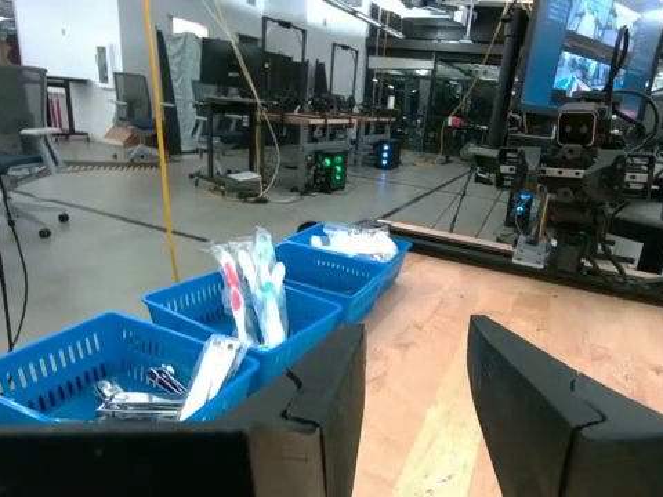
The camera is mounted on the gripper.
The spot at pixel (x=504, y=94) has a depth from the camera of 1.11 m.
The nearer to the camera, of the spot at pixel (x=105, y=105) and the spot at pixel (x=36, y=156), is the spot at pixel (x=36, y=156).
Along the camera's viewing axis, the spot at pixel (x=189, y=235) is 3.41 m out.
